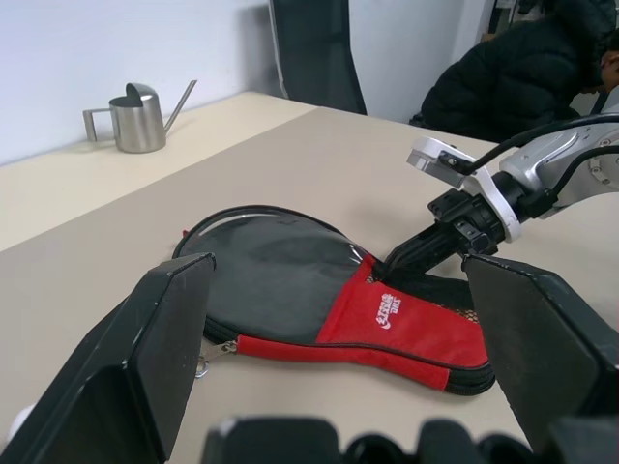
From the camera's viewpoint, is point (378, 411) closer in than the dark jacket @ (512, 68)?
Yep.

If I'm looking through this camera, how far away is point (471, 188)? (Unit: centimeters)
30.7 centimeters, roughly.

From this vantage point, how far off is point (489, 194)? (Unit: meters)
It's 0.295 meters away.

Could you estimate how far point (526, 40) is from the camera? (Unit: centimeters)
100.8 centimeters, roughly.

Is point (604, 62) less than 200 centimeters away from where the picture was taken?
Yep.

